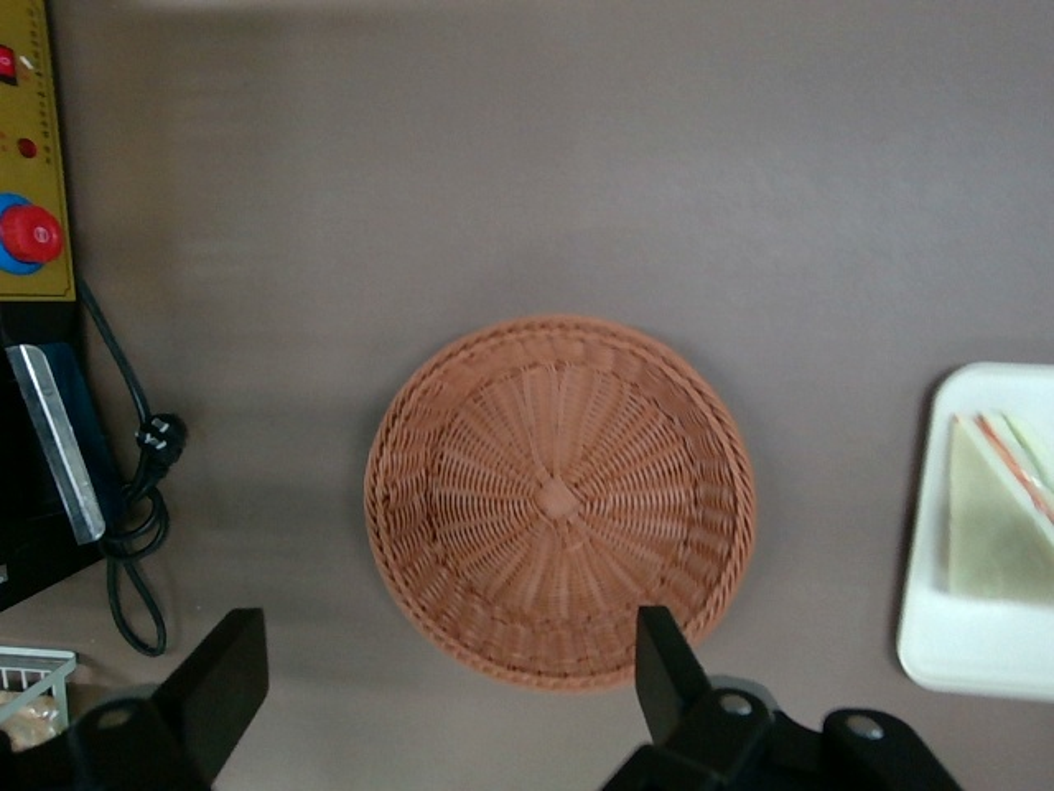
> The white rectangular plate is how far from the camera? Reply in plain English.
It's about 0.515m away.
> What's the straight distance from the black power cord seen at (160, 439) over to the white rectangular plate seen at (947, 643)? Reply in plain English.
Around 0.668m.
